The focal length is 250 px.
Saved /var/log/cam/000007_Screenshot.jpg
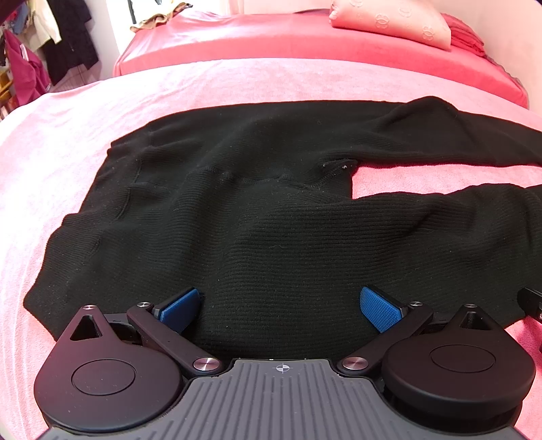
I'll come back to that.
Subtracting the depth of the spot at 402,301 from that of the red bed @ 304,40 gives 20.8 in.
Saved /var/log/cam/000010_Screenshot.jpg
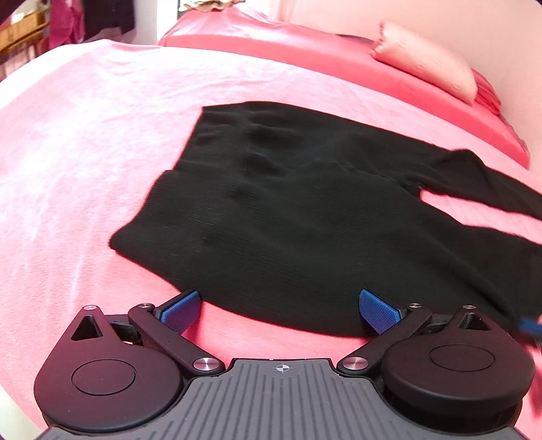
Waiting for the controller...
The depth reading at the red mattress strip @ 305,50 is 29.4 in.
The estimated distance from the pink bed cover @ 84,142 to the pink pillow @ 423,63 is 43.5 in.
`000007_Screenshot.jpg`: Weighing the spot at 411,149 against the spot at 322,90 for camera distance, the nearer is the spot at 411,149.
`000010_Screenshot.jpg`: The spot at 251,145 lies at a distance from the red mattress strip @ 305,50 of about 29.5 in.
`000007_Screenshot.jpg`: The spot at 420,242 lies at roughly 5.9 in from the camera.
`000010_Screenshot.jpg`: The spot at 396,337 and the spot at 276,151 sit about 9.1 in from each other.
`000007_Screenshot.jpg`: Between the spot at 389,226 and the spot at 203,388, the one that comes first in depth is the spot at 203,388.
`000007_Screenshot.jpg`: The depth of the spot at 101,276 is 5.7 in.
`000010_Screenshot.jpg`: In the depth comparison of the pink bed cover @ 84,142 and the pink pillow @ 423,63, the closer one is the pink bed cover.
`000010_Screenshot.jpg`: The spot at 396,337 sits 2.9 in from the camera.
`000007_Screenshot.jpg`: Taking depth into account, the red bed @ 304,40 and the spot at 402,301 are 33.5 in apart.
